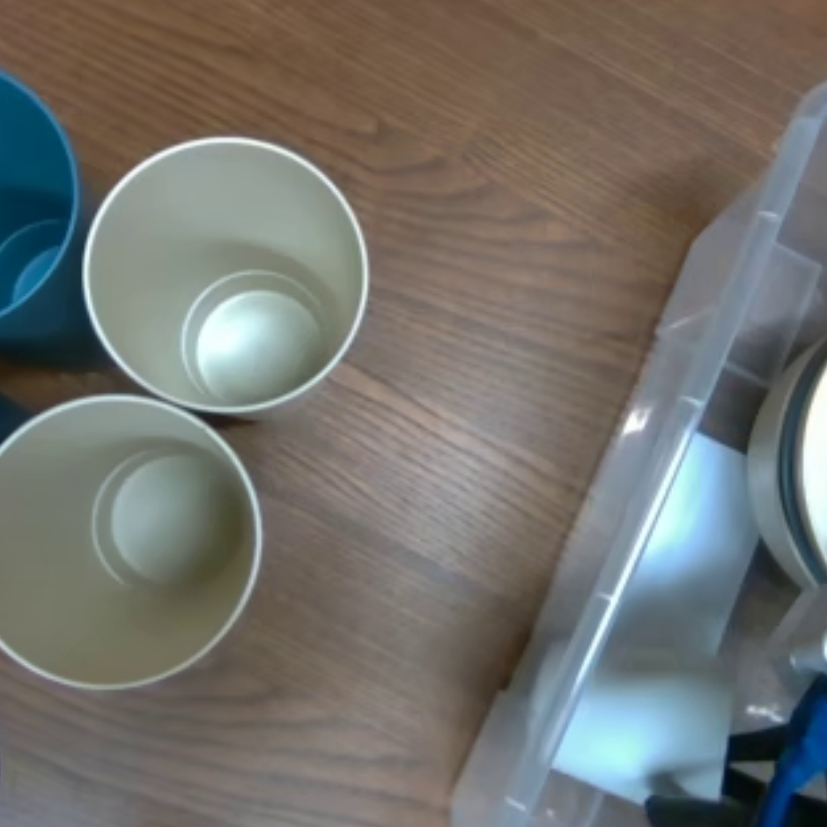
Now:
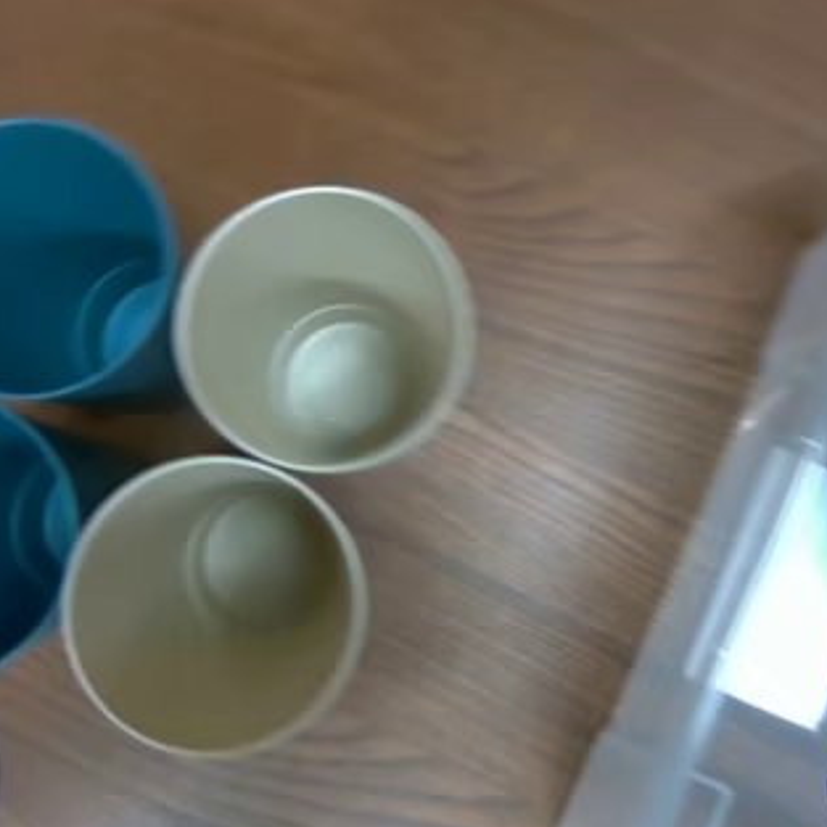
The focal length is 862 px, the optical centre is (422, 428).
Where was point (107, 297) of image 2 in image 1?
[18, 255]
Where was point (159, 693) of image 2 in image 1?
[59, 633]
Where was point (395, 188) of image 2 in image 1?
[307, 152]
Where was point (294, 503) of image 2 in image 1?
[202, 463]
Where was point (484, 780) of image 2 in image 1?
[386, 738]
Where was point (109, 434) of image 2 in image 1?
[16, 389]
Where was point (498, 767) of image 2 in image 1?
[399, 725]
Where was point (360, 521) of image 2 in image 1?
[268, 485]
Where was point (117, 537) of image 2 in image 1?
[18, 472]
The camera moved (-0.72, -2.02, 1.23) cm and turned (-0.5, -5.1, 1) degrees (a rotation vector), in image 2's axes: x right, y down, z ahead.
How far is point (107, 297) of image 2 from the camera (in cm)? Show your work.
Match in image 1: (18, 255)
Lens distortion: small
Without the rotation = (18, 255) rotated by (0.5, 5.1, -1) degrees = (105, 260)
Disparity in y = 260 − 297 = -37 px
Pixels from centre = 260 − 428 = -168 px
Depth = (focal length × move down − pixels from centre × move ahead) ÷ disparity = (862 × (-2.02) − (-168) × 1.23) ÷ (-37) = (-1741.24 − (-206.64)) ÷ (-37) = -1534.6 ÷ (-37) = 41.5 cm
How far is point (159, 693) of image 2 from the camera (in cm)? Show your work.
Match in image 1: (59, 633)
Lens distortion: small
Without the rotation = (59, 633) rotated by (0.5, 5.1, -1) degrees = (150, 624)
Disparity in y = 624 − 693 = -69 px
Pixels from centre = 624 − 428 = 196 px
Depth = (focal length × move down − pixels from centre × move ahead) ÷ disparity = (862 × (-2.02) − 196 × 1.23) ÷ (-69) = (-1741.24 − 241.08) ÷ (-69) = -1982.32 ÷ (-69) = 28.7 cm
